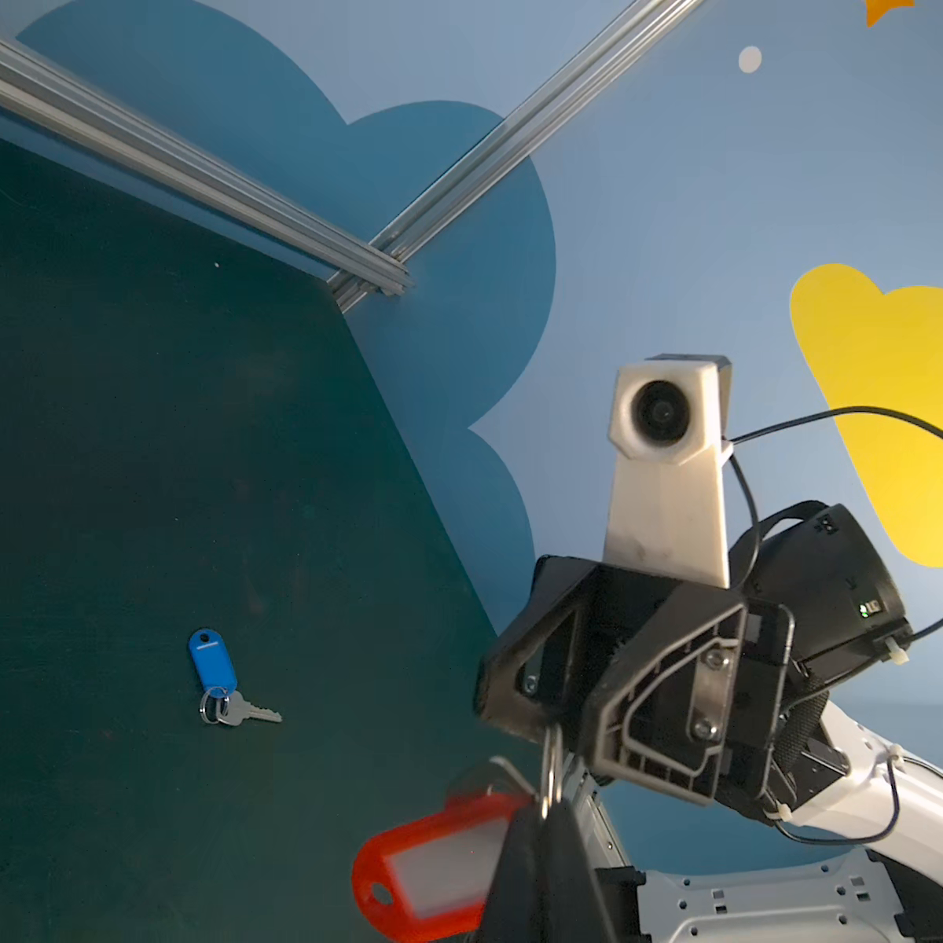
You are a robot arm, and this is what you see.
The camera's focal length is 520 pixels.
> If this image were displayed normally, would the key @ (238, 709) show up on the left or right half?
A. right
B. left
B
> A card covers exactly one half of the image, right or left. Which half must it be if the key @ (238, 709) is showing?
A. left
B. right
B
